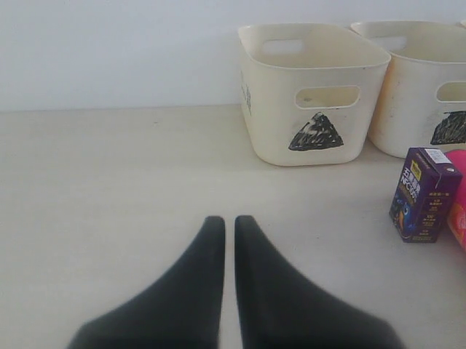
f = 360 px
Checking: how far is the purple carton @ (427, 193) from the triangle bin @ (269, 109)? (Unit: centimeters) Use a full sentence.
The purple carton @ (427, 193) and the triangle bin @ (269, 109) are 20.2cm apart.

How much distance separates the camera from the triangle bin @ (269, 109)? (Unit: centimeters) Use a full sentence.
The distance between the lens and the triangle bin @ (269, 109) is 45.4cm.

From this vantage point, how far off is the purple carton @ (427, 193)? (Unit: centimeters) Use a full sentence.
The purple carton @ (427, 193) has a depth from the camera of 33.6cm.

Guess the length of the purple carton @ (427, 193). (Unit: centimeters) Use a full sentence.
The object referred to as the purple carton @ (427, 193) is roughly 9.9cm long.

